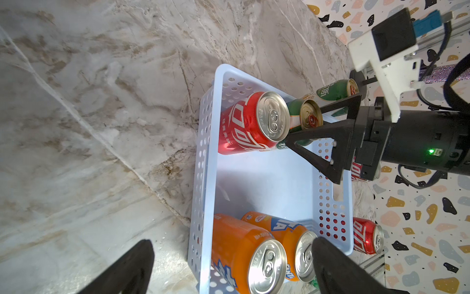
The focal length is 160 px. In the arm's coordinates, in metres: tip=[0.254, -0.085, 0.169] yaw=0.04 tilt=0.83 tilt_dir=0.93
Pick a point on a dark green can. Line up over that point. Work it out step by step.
Dark green can: at (330, 90)
Where the gripper would land: (166, 208)
Offset right in the picture: about 0.267 m
Offset up in the picture: about 0.189 m
Picture right, in the arm's axes = (cos(yaw), sin(yaw)) = (cos(0.04), sin(0.04)) = (0.999, 0.040)
Picture up, in the arm's axes = (-sin(yaw), cos(yaw)) = (-0.040, 0.999)
Move = offset right * picture right + offset up * picture up = 0.267 * (0.999, 0.040) + 0.189 * (-0.040, 0.999) = (0.259, 0.199) m
Target = tip + move = (0.254, -0.085) + (0.259, 0.199) = (0.513, 0.114) m
Length of the move = sqrt(0.259^2 + 0.199^2) = 0.327 m
Lined up before moving (within 0.02 m)? 0.327 >= 0.02, so no
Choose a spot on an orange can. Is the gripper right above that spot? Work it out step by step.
Orange can: at (277, 228)
Where the gripper would land: (166, 208)
Offset right in the picture: about 0.120 m
Offset up in the picture: about -0.026 m
Picture right, in the arm's axes = (cos(yaw), sin(yaw)) = (cos(0.04), sin(0.04)) = (0.999, 0.040)
Picture up, in the arm's axes = (-sin(yaw), cos(yaw)) = (-0.040, 0.999)
Move = offset right * picture right + offset up * picture up = 0.120 * (0.999, 0.040) + (-0.026) * (-0.040, 0.999) = (0.121, -0.021) m
Target = tip + move = (0.254, -0.085) + (0.121, -0.021) = (0.375, -0.106) m
Length of the move = sqrt(0.121^2 + (-0.021)^2) = 0.123 m
Lined up (within 0.02 m)? 0.123 >= 0.02, so no
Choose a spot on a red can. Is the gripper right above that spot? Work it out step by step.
Red can: at (244, 125)
Where the gripper would land: (166, 208)
Offset right in the picture: about 0.054 m
Offset up in the picture: about 0.090 m
Picture right, in the arm's axes = (cos(yaw), sin(yaw)) = (cos(0.04), sin(0.04)) = (0.999, 0.040)
Picture up, in the arm's axes = (-sin(yaw), cos(yaw)) = (-0.040, 0.999)
Move = offset right * picture right + offset up * picture up = 0.054 * (0.999, 0.040) + 0.090 * (-0.040, 0.999) = (0.050, 0.092) m
Target = tip + move = (0.254, -0.085) + (0.050, 0.092) = (0.304, 0.007) m
Length of the move = sqrt(0.050^2 + 0.092^2) = 0.105 m
Lined up (within 0.02 m)? 0.105 >= 0.02, so no
